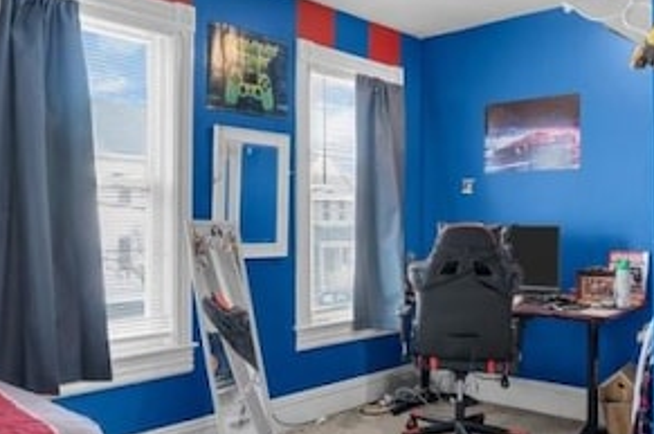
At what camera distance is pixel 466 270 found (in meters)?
3.70

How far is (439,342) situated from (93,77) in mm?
2156

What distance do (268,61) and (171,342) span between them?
1663 mm

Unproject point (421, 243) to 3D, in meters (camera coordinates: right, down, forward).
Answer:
(0.67, 0.20, 5.23)

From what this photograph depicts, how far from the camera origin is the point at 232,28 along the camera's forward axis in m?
3.86

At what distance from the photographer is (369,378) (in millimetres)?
4738

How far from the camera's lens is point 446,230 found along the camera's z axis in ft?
12.3

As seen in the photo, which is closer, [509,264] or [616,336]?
[509,264]

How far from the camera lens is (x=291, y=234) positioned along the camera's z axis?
4.23 m

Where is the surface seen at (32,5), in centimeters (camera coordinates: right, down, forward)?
(-123, -87, 292)

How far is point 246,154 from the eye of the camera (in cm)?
395

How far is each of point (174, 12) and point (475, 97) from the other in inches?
91.3

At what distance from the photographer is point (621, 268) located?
13.7 feet

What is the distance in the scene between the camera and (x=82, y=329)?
118 inches

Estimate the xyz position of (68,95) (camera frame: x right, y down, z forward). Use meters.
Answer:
(-1.11, -0.52, 3.02)

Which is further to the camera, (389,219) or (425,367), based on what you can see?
(389,219)

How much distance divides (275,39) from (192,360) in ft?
6.14

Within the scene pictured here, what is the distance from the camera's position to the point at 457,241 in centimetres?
371

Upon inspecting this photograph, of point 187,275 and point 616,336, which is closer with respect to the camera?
point 187,275

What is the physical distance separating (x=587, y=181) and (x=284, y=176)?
187 cm

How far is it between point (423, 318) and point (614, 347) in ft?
4.49
